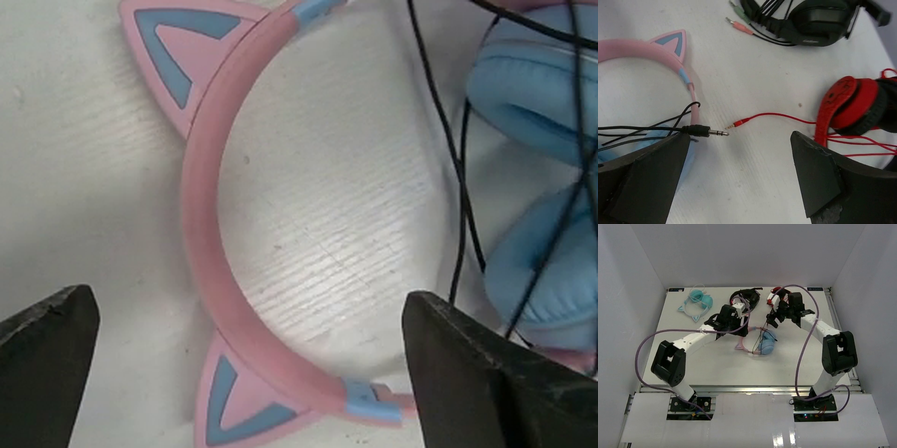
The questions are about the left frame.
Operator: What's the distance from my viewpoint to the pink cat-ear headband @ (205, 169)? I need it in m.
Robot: 0.227 m
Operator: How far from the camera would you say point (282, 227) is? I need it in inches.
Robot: 10.1 in
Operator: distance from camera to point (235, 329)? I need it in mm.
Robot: 239 mm
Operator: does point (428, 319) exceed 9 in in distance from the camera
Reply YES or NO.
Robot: NO
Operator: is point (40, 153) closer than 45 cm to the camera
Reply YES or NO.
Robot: YES
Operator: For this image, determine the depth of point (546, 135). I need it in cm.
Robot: 24.4 cm
